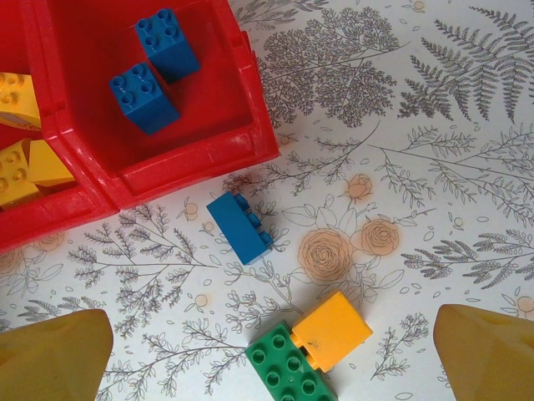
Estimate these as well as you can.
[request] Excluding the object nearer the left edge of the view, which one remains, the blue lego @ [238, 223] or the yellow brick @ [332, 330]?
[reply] the yellow brick
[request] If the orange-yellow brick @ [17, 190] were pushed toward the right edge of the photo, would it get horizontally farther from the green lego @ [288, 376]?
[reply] no
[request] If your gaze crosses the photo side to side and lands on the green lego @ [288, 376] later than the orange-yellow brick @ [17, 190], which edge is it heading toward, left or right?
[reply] right
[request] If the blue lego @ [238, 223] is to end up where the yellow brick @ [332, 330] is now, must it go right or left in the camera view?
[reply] right
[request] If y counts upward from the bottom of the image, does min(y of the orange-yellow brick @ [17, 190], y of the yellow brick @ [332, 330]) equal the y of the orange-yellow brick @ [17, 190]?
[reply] no
